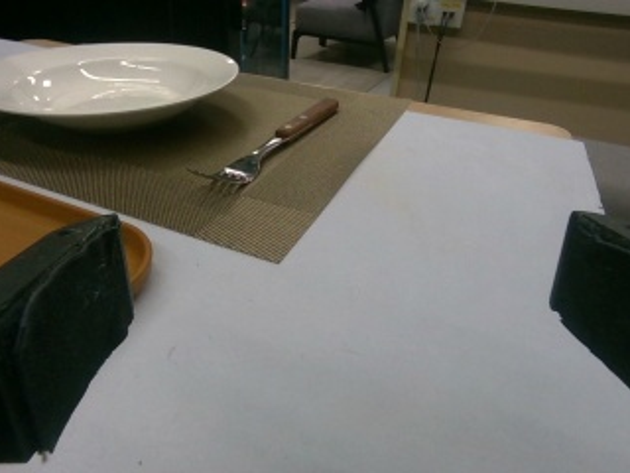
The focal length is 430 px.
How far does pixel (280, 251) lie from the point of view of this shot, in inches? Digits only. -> 8.8
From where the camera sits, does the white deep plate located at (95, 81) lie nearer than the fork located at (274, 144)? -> no
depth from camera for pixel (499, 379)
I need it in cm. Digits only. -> 16.4
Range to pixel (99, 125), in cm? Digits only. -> 29.7
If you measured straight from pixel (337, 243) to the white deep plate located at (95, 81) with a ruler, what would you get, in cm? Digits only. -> 32.3
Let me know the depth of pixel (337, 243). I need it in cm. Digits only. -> 23.4
